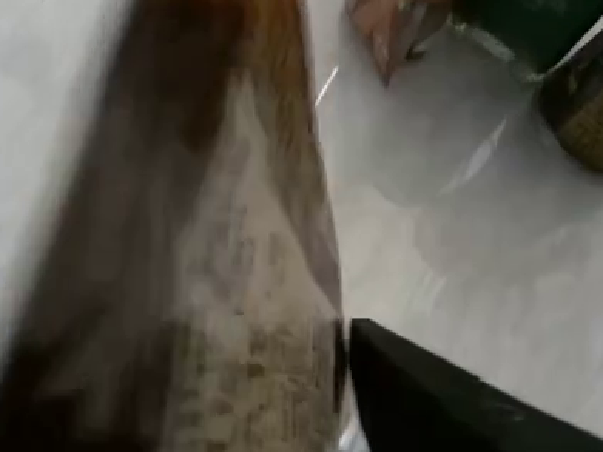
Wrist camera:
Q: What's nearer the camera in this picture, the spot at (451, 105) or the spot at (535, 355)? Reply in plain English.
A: For the spot at (451, 105) versus the spot at (535, 355), closer to the camera is the spot at (535, 355).
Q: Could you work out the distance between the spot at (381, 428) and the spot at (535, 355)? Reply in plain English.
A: The real-world distance between the spot at (381, 428) and the spot at (535, 355) is approximately 8.3 cm.
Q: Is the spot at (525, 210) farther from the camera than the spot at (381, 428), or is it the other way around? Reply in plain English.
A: Of the spot at (525, 210) and the spot at (381, 428), the camera is farther from the spot at (525, 210).
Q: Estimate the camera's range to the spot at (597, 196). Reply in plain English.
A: The spot at (597, 196) is at a depth of 17.7 cm.
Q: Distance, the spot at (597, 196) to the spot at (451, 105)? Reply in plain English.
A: In the real scene, the spot at (597, 196) and the spot at (451, 105) are separated by 5.5 cm, point to point.
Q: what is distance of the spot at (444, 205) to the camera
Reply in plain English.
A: Along the camera's viewing axis, the spot at (444, 205) is 16.5 cm out.
